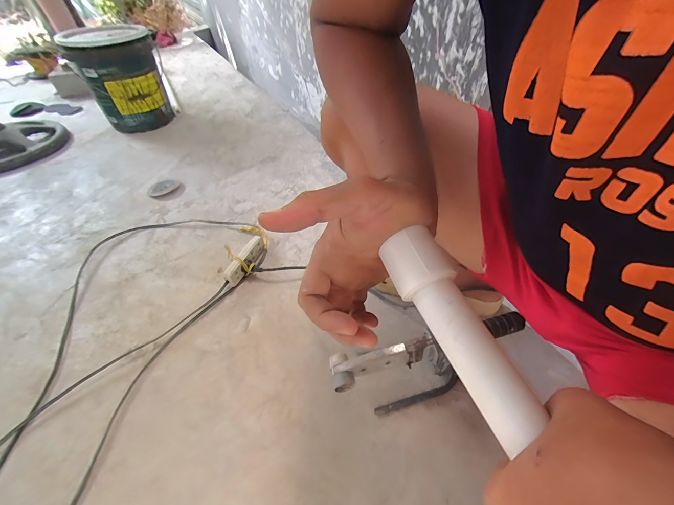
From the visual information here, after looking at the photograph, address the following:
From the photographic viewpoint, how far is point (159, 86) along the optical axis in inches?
47.08

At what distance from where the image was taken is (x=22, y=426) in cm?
47.8

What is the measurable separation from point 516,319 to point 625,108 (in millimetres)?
430

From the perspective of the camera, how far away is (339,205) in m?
0.184

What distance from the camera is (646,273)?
7.64 inches

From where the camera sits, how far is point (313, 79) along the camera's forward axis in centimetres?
146.8

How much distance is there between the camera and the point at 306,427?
48.4cm

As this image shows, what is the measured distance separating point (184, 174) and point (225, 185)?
169mm

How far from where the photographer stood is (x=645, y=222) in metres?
0.167

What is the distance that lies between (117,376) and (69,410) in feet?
0.250

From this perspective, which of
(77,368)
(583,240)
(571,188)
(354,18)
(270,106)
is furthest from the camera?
(270,106)

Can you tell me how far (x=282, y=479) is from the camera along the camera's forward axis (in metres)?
0.438

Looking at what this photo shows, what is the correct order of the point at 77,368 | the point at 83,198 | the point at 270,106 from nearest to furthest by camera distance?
the point at 77,368 < the point at 83,198 < the point at 270,106

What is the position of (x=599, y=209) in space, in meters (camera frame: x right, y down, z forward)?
(0.169, -0.028, 0.189)

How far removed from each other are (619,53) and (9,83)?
2.293m

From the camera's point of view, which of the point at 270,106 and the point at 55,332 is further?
the point at 270,106

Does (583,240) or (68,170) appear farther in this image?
(68,170)

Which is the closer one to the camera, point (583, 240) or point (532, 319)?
point (583, 240)

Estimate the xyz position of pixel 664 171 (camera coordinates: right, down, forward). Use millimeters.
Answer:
(168, -41, 150)

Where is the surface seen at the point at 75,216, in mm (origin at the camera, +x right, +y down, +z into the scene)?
(-784, -107, 879)

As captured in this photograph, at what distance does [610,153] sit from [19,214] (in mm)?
1288

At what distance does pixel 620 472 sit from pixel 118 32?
1.557 meters

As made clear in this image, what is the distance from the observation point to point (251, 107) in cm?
140.4
